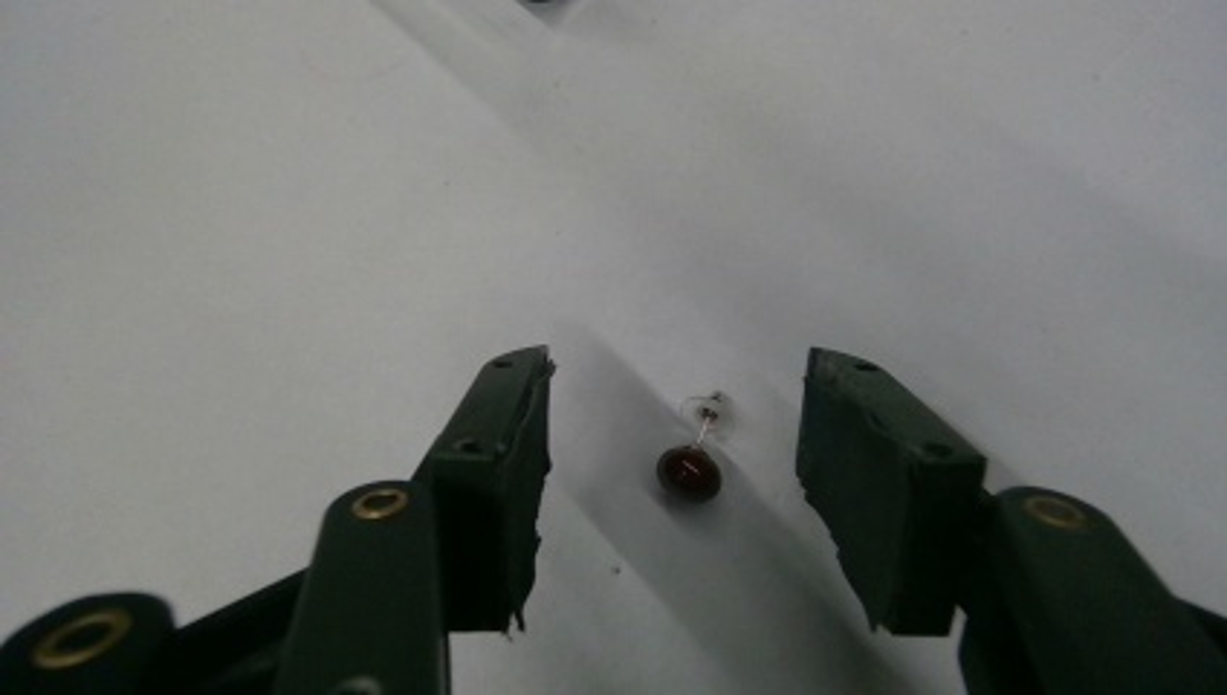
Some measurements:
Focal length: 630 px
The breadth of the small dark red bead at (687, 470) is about 1.0 cm.
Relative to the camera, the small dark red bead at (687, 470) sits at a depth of 10.8 cm.
